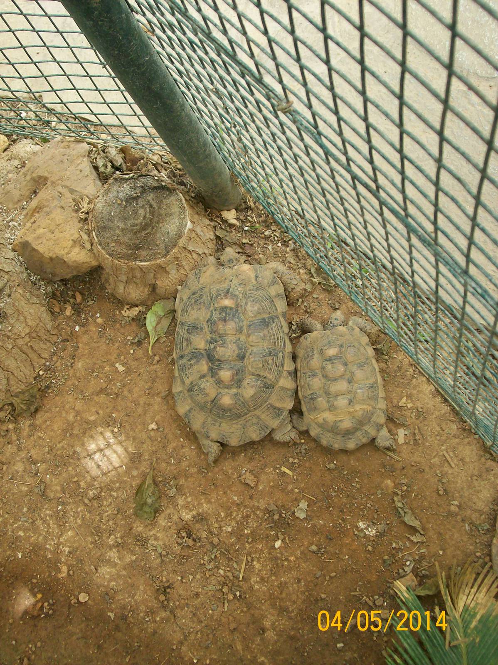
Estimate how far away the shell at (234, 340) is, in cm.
128.0
